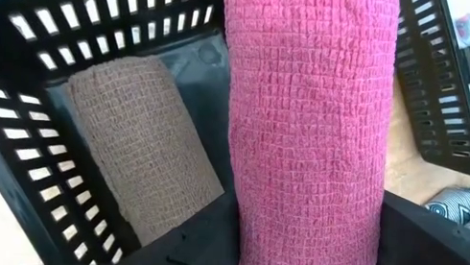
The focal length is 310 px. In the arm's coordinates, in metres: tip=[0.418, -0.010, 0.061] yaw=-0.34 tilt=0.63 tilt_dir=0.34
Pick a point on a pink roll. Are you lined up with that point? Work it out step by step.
Pink roll: pixel (308, 111)
Spot straight below the gripper: (259, 187)
Gap right in the picture ≈ -0.022 m, ignoring height (the point only appears right of the landing spot because of the viewpoint)
Gap up in the picture ≈ 0.025 m
Picture right, in the arm's axes = (cos(yaw), sin(yaw)) = (cos(-0.34), sin(-0.34)) = (0.943, -0.333)
Picture up, in the arm's axes = (-sin(yaw), cos(yaw)) = (0.333, 0.943)
Move = gap right × picture right + gap up × picture up = -0.022 × (0.943, -0.333) + 0.025 × (0.333, 0.943) = (-0.012, 0.031) m
Target = tip + move = (0.418, -0.010) + (-0.012, 0.031) = (0.406, 0.021) m
Distance to move = √((-0.012)² + 0.031²) = 0.033 m
Lined up (within 0.02 m)? 0.033 ≥ 0.02, so no
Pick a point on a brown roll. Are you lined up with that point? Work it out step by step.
Brown roll: pixel (131, 150)
Spot straight below the gripper: (259, 187)
Gap right in the picture ≈ -0.054 m
Gap up in the picture ≈ 0.017 m
Picture right, in the arm's axes = (cos(yaw), sin(yaw)) = (cos(-0.34), sin(-0.34)) = (0.943, -0.333)
Picture up, in the arm's axes = (-sin(yaw), cos(yaw)) = (0.333, 0.943)
Move = gap right × picture right + gap up × picture up = -0.054 × (0.943, -0.333) + 0.017 × (0.333, 0.943) = (-0.045, 0.034) m
Target = tip + move = (0.418, -0.010) + (-0.045, 0.034) = (0.373, 0.024) m
Distance to move = √((-0.045)² + 0.034²) = 0.056 m
Lined up (within 0.02 m)? 0.056 ≥ 0.02, so no
